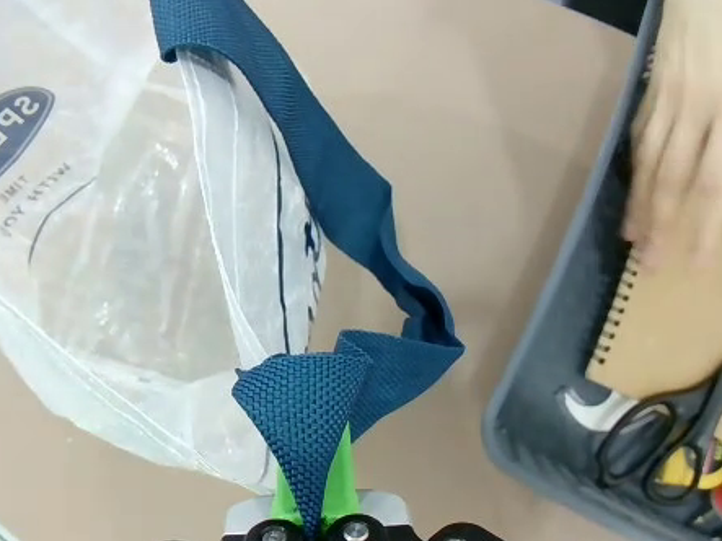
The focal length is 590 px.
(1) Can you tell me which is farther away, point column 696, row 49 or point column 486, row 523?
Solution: point column 486, row 523
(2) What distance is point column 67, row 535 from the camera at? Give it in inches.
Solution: ~16.5 in
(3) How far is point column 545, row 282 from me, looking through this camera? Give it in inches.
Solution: ~15.9 in
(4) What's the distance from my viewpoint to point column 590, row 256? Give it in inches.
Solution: ~15.5 in
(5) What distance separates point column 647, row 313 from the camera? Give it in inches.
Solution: ~14.0 in
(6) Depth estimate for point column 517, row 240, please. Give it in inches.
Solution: ~16.3 in
